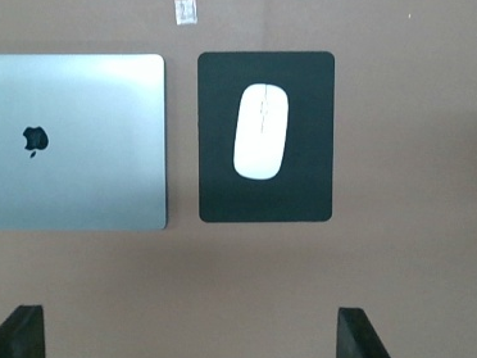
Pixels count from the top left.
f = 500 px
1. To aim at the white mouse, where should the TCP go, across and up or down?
That's 6 cm to the right and 5 cm up.
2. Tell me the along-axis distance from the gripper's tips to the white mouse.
About 44 cm along the axis.
